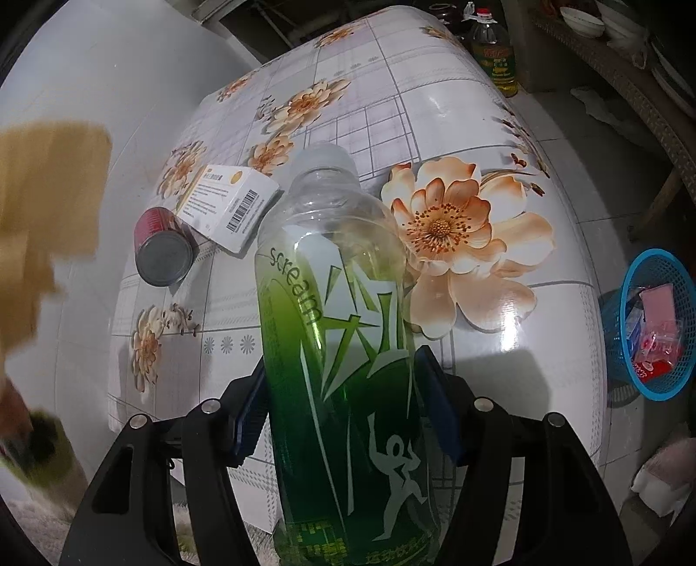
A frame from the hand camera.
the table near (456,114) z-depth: 0.157 m
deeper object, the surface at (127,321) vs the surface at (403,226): The surface at (127,321)
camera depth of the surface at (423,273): 0.137 m
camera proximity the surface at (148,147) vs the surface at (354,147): The surface at (354,147)
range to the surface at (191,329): 0.222 m
